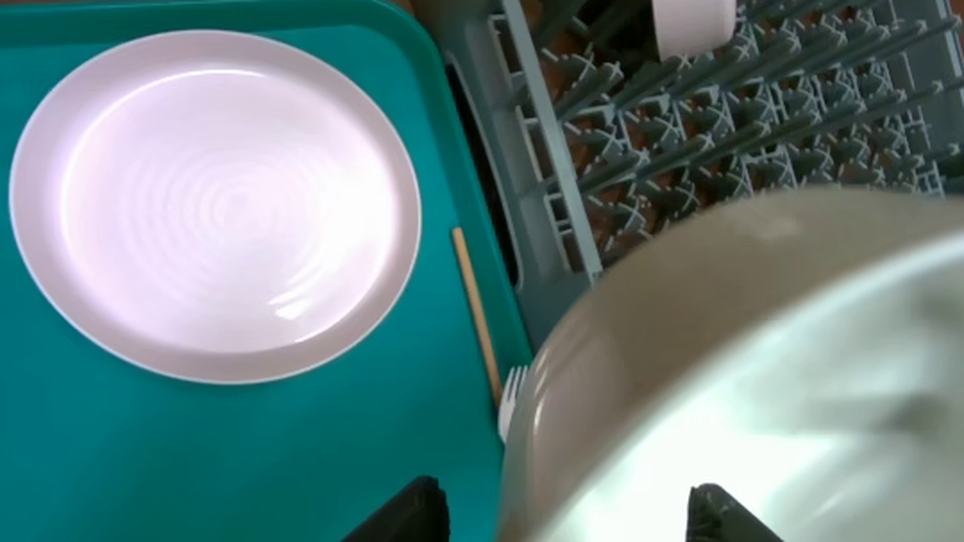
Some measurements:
lateral gap from the fingertips to the wooden stick - left by 7.1 centimeters
fingertips to the teal tray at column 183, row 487 - 29.1 centimeters
the plate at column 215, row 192 depth estimate - 31.1 centimeters
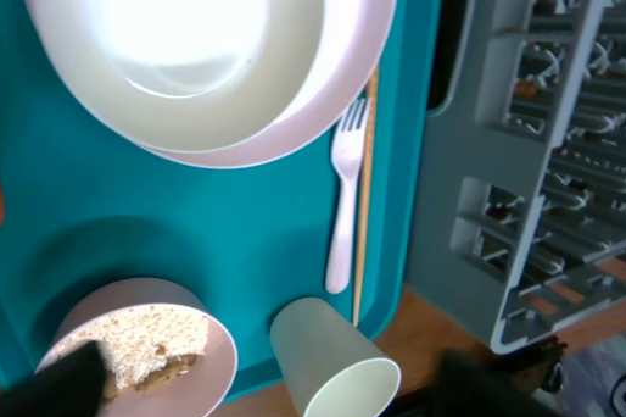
lateral gap from the fingertips to the thin wooden stick - right by 6.6 centimeters
fingertips to the white plastic fork - 20.2 centimeters
the white round plate at column 358, row 20 depth estimate - 22.9 centimeters
